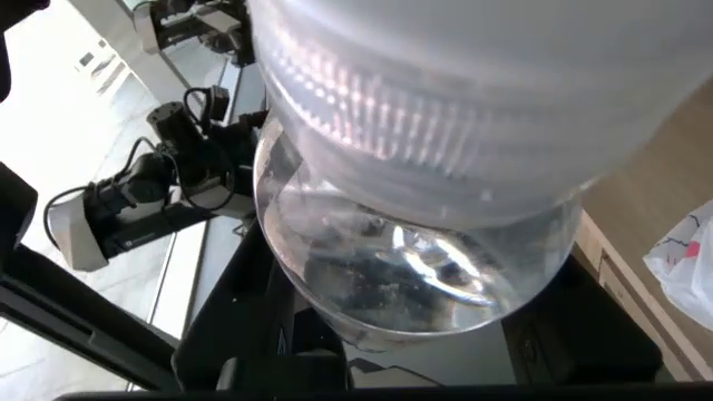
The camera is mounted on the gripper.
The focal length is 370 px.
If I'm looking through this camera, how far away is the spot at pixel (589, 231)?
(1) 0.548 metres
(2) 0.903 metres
(1) 0.548 metres
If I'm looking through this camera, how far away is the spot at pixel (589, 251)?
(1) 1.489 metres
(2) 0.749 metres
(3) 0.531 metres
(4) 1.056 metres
(3) 0.531 metres
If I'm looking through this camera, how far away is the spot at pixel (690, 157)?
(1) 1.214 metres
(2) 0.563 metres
(2) 0.563 metres
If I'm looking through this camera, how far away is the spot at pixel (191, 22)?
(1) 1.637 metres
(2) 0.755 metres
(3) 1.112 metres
(3) 1.112 metres
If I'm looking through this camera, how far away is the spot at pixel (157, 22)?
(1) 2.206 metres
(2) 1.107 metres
(2) 1.107 metres
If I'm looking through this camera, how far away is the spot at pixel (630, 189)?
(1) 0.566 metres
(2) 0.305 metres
(1) 0.566 metres
